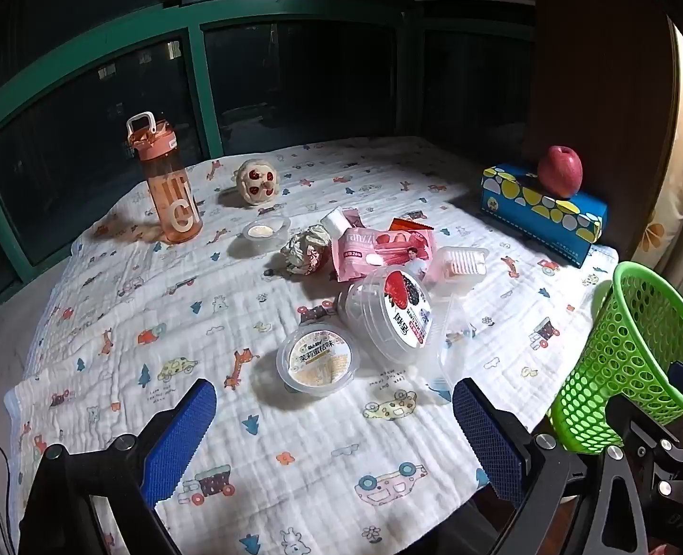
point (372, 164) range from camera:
68.4 centimeters
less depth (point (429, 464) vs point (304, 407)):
point (429, 464)
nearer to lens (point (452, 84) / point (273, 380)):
point (273, 380)
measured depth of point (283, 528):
15.4 centimeters
